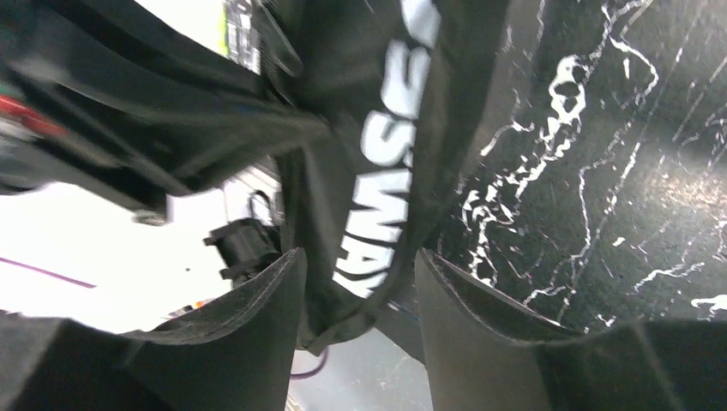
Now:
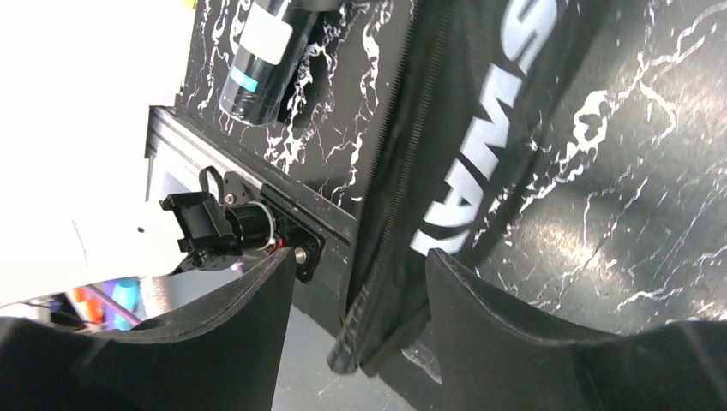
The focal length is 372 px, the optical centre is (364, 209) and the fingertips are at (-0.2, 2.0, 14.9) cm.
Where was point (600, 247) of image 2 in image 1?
[603, 224]
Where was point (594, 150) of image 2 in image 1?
[577, 121]
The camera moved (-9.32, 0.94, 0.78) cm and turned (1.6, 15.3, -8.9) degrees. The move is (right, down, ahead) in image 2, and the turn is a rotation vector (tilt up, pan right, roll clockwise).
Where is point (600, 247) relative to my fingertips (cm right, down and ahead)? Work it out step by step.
In image 1: (603, 224)
Lens distortion: small
With the camera's turn undone = (603, 224) rotated by (-1.6, -15.3, 8.9) degrees = (476, 258)
Disparity in x = 476 - 600 = -124 px
Pixels from centre = 476 - 364 = 112 px
Depth = (focal length × move right - pixels from centre × move ahead) / disparity = (372 × (-9.32) - 112 × 0.78) / (-124) = (-3467.04 - 87.36) / (-124) = -3554.4 / (-124) = 28.7 cm
Right of the camera ≈ 18.5 cm
Down from the camera ≈ 2.9 cm
Offset = (right, down, depth) - fingertips = (18.5, 2.9, 28.7) - (-0.2, 2.0, 14.9) = (18.7, 0.9, 13.8) cm
Between the fingers? no
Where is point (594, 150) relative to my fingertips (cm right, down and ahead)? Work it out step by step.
In image 1: (577, 121)
Lens distortion: small
With the camera's turn undone = (577, 121) rotated by (-1.6, -15.3, 8.9) degrees = (468, 164)
Disparity in x = 468 - 594 = -126 px
Pixels from centre = 468 - 364 = 104 px
Depth = (focal length × move right - pixels from centre × move ahead) / disparity = (372 × (-9.32) - 104 × 0.78) / (-126) = (-3467.04 - 81.12) / (-126) = -3548.16 / (-126) = 28.2 cm
Right of the camera ≈ 17.7 cm
Down from the camera ≈ -4.5 cm
Offset = (right, down, depth) - fingertips = (17.7, -4.5, 28.2) - (-0.2, 2.0, 14.9) = (17.9, -6.5, 13.3) cm
Between the fingers? no
